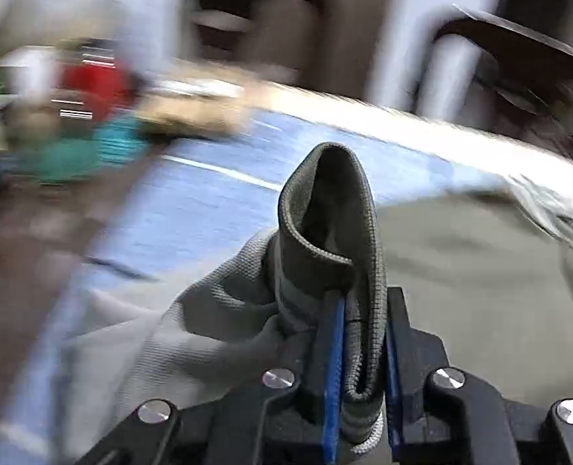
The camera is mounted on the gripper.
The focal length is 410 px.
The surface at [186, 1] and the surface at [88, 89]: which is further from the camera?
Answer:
surface at [186, 1]
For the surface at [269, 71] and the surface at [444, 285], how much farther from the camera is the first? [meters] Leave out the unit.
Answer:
0.237
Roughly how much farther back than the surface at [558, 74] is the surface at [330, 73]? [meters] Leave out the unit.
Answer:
0.469
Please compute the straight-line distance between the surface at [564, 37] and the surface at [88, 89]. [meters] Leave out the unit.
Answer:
3.647
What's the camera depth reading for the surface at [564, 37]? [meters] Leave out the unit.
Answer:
2.552
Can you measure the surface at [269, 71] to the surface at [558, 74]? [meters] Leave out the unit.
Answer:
0.496
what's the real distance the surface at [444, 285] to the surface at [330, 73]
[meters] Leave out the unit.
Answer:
0.838
